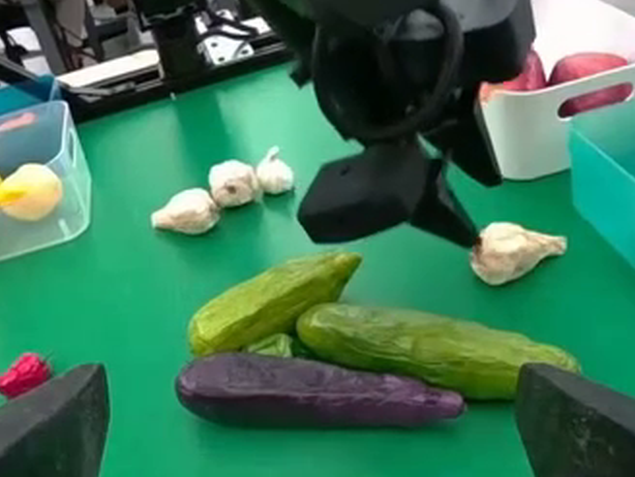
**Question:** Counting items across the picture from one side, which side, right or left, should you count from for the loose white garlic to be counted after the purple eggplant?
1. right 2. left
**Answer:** 2

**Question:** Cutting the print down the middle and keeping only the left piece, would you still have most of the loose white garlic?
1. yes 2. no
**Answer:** 2

